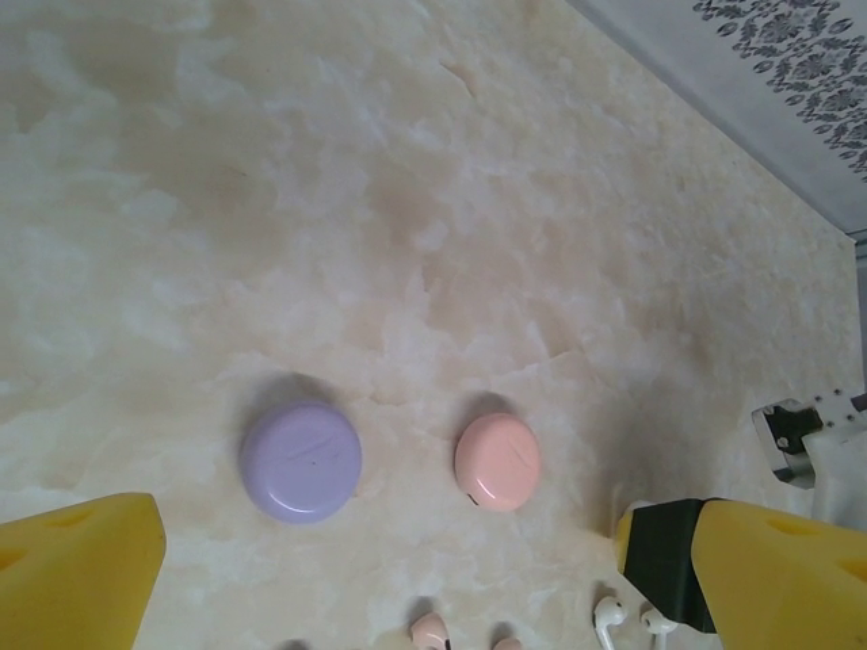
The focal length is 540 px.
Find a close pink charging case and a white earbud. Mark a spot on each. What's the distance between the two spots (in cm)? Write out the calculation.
Close pink charging case: pixel (497, 461), depth ~ 26.4 cm
White earbud: pixel (610, 612), depth ~ 30.5 cm
Offset in the image plane ~ 12.2 cm
Depth offset = 30.5 - 26.4 = 4.1 cm
Distance = sqrt(offset in the image plane**2 + depth offset**2) = sqrt(12.2**2 + 4.1**2) = 12.9 cm
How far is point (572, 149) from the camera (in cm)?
36.1
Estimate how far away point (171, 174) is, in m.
0.215
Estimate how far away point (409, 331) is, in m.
0.268
